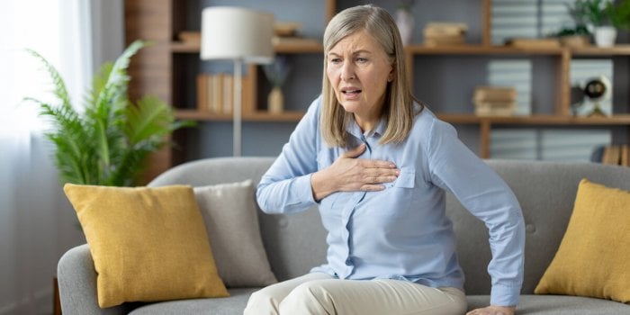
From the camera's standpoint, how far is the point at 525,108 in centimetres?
586

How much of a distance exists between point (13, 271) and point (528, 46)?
3335mm

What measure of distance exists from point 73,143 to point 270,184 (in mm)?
1728

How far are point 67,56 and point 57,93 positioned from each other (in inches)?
34.5

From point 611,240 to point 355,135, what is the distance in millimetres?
898

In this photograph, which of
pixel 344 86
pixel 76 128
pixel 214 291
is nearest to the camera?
pixel 344 86

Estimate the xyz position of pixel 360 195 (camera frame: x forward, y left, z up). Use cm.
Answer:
(237, -12, -10)

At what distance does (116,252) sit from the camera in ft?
8.73

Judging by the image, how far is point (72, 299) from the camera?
258 centimetres

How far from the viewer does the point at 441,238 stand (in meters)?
2.39

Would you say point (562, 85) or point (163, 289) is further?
point (562, 85)

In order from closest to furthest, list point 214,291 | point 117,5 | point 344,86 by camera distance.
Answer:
point 344,86
point 214,291
point 117,5

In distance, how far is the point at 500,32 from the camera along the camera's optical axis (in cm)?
583

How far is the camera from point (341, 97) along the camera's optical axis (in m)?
2.36

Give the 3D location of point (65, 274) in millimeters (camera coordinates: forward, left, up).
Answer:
(2582, 735, -346)

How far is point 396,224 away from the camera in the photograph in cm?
233

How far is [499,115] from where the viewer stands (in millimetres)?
5578

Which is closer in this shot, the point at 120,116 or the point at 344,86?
the point at 344,86

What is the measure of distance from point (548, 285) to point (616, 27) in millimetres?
3231

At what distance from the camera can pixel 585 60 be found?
5789 mm

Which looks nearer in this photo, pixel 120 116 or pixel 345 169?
pixel 345 169

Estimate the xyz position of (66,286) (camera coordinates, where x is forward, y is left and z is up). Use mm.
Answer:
(2582, 732, -380)

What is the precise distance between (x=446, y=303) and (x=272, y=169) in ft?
2.21
